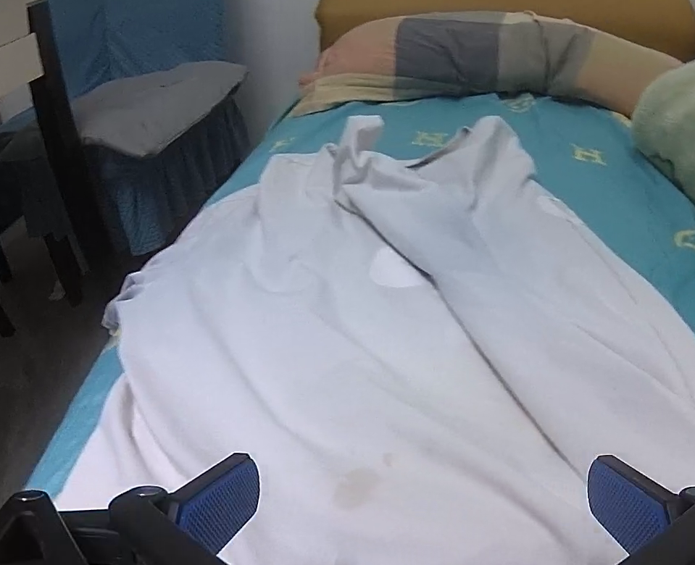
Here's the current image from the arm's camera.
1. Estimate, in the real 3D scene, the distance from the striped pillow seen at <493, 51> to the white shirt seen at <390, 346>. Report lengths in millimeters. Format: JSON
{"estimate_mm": 611}
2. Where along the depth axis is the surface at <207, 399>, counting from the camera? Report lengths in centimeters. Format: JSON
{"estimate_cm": 31.8}
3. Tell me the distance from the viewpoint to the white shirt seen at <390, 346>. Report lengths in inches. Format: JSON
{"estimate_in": 13.6}
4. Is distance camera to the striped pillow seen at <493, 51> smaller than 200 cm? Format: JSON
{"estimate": true}
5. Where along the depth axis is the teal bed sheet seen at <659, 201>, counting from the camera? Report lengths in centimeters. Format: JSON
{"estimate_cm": 50.9}
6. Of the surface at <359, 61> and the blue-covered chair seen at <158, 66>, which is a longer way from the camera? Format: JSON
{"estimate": "blue-covered chair seen at <158, 66>"}
